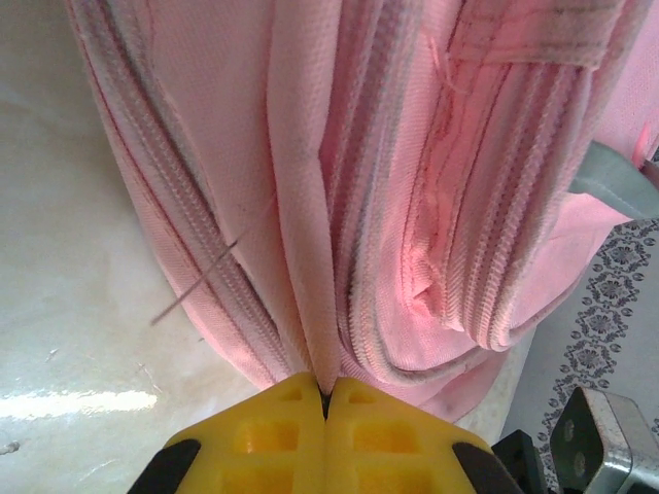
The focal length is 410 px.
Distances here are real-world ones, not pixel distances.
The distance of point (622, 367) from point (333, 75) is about 76.0 centimeters.
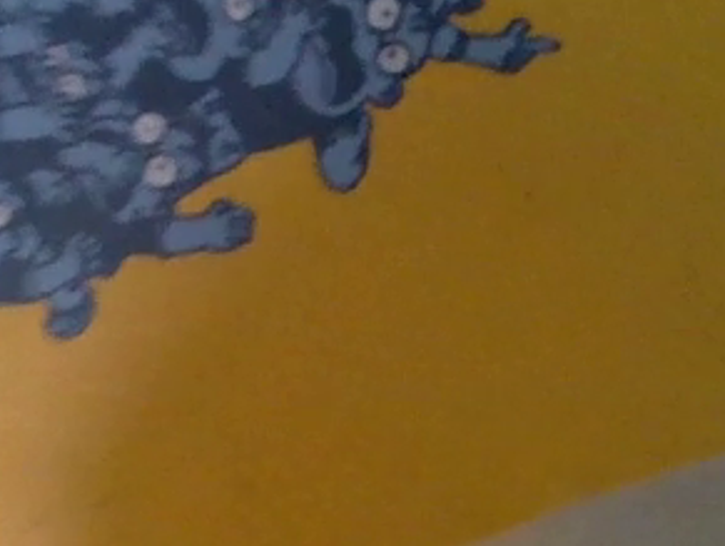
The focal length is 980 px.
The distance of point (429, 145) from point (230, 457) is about 2.9 centimeters.
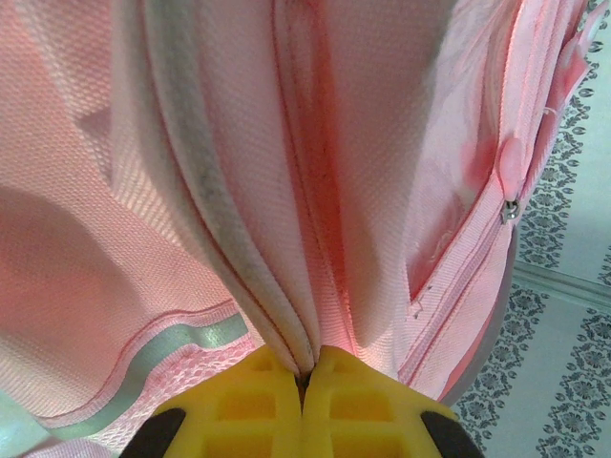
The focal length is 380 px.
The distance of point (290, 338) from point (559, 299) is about 84.2 centimeters.
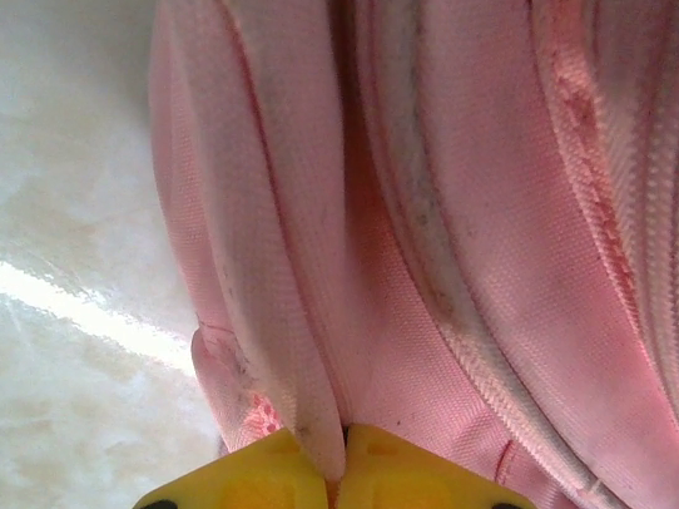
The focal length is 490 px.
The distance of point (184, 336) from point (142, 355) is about 1.4 centimeters.
